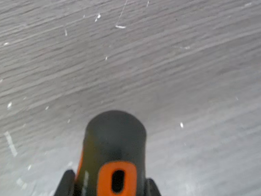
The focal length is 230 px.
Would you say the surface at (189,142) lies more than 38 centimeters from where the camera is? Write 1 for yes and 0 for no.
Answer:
0
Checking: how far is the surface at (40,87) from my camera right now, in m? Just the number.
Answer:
0.162
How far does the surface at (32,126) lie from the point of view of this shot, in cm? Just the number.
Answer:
16.4
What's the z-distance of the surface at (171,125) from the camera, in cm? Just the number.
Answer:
17.0
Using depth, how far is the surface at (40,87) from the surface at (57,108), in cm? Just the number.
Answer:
1.8
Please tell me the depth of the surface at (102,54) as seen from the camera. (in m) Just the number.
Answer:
0.162
